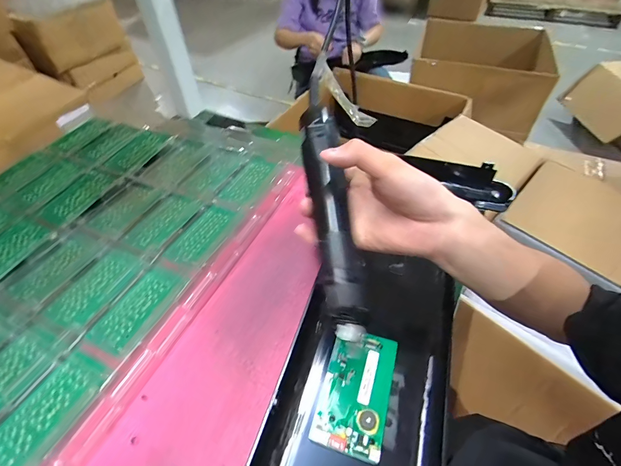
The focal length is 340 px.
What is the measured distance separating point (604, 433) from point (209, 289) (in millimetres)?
408

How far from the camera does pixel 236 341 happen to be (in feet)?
1.16

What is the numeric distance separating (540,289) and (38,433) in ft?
1.53

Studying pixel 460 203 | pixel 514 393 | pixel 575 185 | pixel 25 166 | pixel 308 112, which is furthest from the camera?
pixel 575 185

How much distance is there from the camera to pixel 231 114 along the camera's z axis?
228.3 centimetres

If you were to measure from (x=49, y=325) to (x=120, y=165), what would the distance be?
26.7cm

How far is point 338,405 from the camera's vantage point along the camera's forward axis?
0.30m

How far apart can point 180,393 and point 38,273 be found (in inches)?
10.01

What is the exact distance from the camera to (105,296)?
38.4 centimetres

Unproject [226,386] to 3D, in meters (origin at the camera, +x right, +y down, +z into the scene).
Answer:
(-0.082, 0.149, 0.325)

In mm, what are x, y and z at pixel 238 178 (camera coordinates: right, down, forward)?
(-110, -83, 512)

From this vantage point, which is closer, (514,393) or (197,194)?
(197,194)

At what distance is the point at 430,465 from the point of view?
273 mm

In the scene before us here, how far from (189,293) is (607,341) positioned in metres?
0.41

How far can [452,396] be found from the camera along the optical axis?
26.35 inches

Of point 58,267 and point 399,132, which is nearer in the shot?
point 58,267

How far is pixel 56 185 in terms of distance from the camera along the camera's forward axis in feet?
1.65

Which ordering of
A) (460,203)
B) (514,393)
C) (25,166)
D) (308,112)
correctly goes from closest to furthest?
(460,203), (308,112), (25,166), (514,393)

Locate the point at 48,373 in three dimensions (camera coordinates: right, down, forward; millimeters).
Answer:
(-257, 138, 329)

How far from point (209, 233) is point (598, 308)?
1.399ft

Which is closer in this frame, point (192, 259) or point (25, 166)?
point (192, 259)

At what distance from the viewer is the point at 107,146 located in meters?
0.56

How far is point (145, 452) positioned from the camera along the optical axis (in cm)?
28.9
